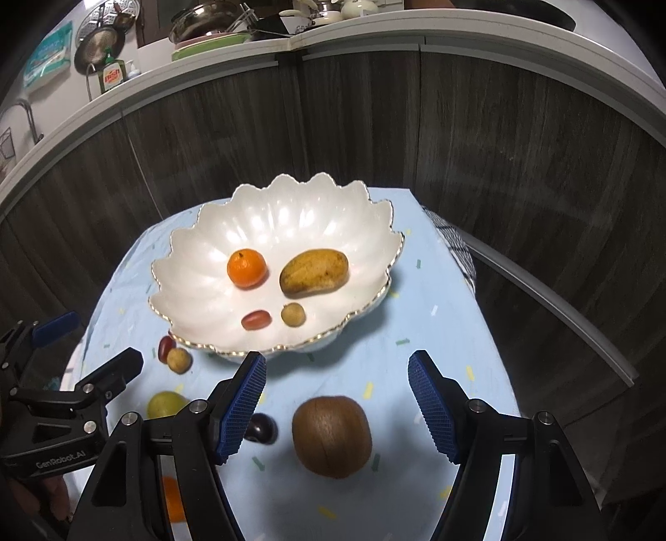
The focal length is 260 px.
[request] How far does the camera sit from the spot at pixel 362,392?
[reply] 8 in
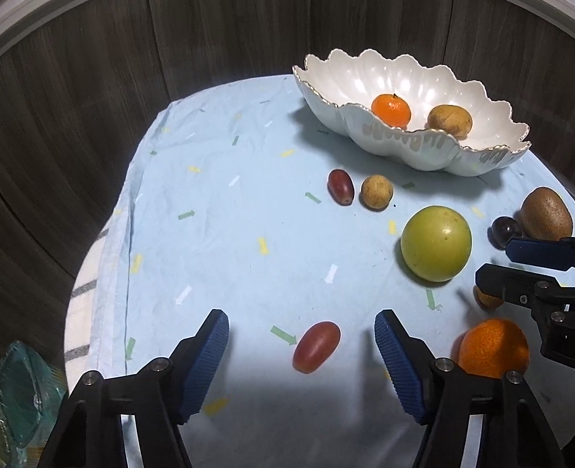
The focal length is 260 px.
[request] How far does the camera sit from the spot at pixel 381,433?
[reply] 4 in
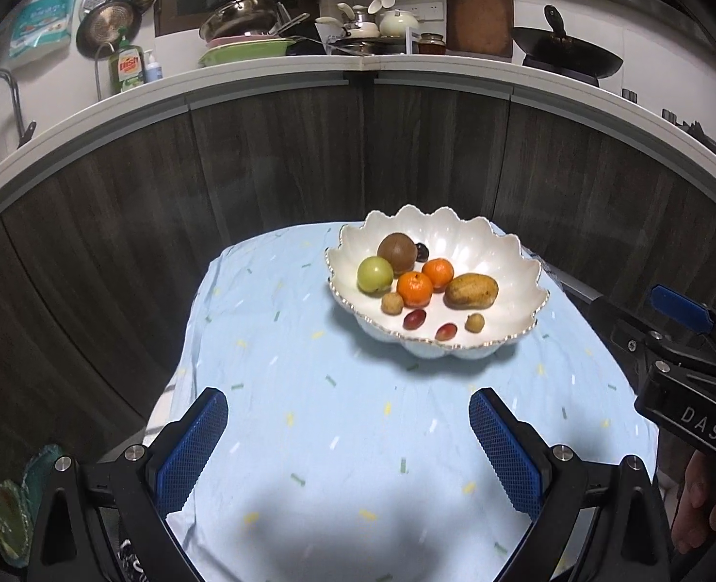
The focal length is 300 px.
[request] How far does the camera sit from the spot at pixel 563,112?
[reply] 14 in
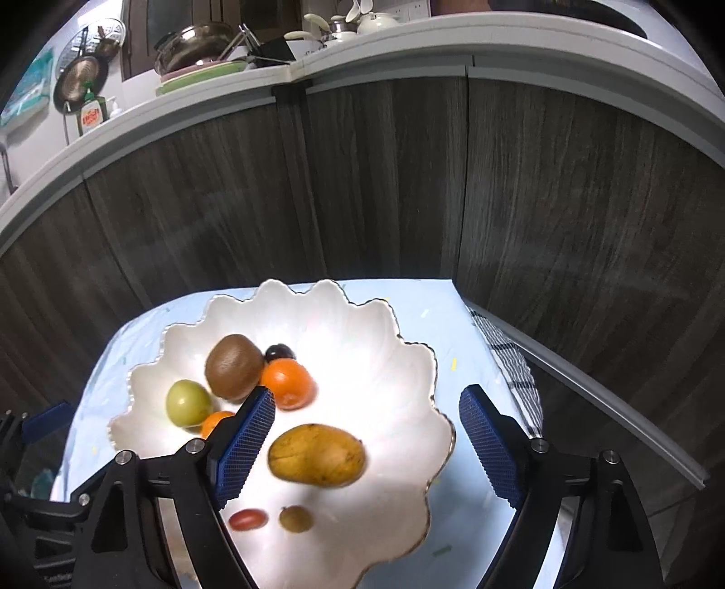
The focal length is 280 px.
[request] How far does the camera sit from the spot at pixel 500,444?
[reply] 3 in
